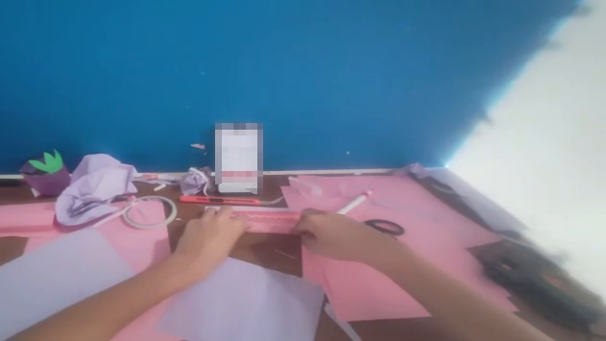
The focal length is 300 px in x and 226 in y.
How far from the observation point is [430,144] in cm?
65.7

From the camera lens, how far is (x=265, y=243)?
1.520ft

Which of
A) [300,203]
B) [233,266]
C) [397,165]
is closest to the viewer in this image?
[233,266]

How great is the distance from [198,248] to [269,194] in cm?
23.0

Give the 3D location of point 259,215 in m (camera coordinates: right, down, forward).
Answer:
(-0.071, 0.098, 0.497)

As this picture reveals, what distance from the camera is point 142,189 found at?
0.52 metres

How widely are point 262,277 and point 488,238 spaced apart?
0.36 meters

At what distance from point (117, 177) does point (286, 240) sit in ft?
1.04

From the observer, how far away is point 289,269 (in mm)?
427

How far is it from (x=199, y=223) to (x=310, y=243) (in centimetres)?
15.4

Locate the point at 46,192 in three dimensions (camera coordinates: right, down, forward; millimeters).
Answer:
(-467, 55, 451)

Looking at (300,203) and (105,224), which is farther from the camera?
(300,203)

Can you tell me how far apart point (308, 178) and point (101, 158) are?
1.340 ft

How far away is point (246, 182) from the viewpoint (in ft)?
1.71

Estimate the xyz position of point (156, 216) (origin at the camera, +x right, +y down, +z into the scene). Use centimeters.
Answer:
(-24.3, 10.5, 46.6)

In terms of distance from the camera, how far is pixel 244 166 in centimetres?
52.1

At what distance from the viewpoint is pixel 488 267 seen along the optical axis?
0.49 m

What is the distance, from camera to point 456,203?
2.027ft

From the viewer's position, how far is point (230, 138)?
52.1 centimetres

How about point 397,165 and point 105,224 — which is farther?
point 397,165

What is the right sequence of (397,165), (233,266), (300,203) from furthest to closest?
(397,165), (300,203), (233,266)

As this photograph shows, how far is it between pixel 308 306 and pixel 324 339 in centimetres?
4.5
